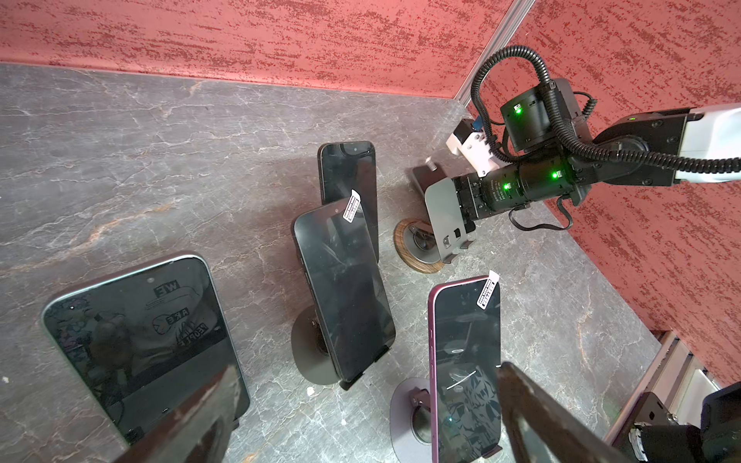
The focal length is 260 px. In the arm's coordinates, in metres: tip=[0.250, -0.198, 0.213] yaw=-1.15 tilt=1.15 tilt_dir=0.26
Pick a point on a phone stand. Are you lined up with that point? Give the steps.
Phone stand: pixel (445, 212)
Spot straight below the gripper: (293, 420)
Error right in the picture ≈ 0.167 m
Error up in the picture ≈ 0.227 m
Picture right, in the arm's axes = (cos(yaw), sin(yaw)) = (cos(-1.15), sin(-1.15)) = (0.408, -0.913)
Picture up, in the arm's axes = (-sin(yaw), cos(yaw)) = (0.913, 0.408)
Move = error right * picture right + error up * picture up = 0.167 * (0.408, -0.913) + 0.227 * (0.913, 0.408) = (0.275, -0.060) m
New position = tip + move = (0.250, -0.198) + (0.275, -0.060) = (0.525, -0.258) m
Length of the move = sqrt(0.275^2 + (-0.060)^2) = 0.281 m
Lined up (within 0.02 m)? 0.281 >= 0.02, so no
